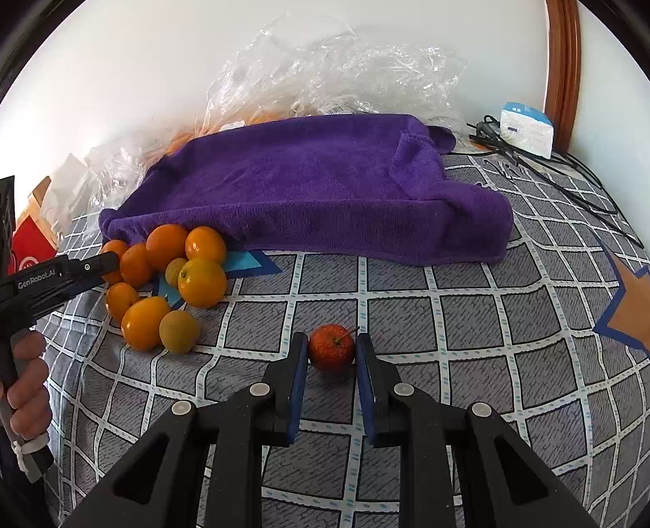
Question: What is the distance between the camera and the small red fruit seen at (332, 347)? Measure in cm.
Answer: roughly 10.5 cm

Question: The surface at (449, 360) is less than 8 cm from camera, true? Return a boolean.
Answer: false

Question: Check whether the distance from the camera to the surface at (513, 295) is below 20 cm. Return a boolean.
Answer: true

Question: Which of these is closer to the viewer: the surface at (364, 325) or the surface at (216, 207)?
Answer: the surface at (364, 325)

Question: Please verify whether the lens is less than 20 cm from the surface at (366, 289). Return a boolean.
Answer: true

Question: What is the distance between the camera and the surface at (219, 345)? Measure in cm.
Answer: roughly 14.0 cm

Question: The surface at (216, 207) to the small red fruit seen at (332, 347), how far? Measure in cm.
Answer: roughly 13.0 cm

